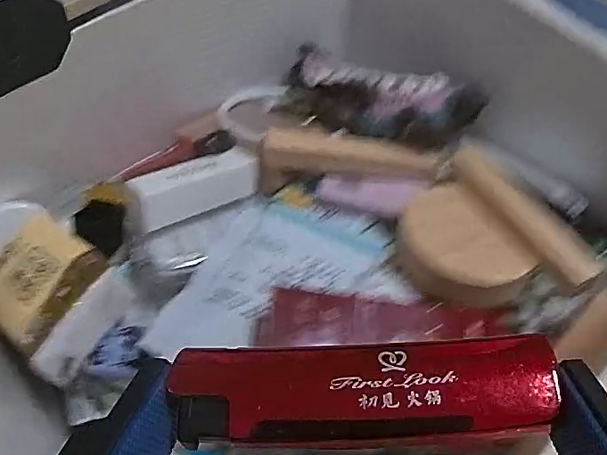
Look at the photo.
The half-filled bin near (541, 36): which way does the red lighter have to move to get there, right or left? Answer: right
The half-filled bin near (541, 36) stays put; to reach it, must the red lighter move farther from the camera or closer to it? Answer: farther
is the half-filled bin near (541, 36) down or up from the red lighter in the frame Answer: up
